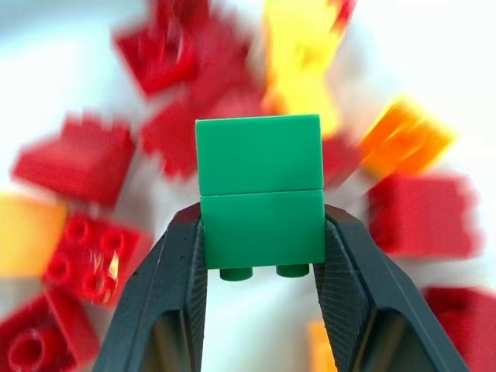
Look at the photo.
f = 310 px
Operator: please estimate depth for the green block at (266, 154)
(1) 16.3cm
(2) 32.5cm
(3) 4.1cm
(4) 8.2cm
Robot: 4
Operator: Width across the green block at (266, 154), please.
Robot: 2.0cm.
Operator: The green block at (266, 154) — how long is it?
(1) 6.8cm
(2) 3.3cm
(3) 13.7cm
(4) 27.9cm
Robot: 2
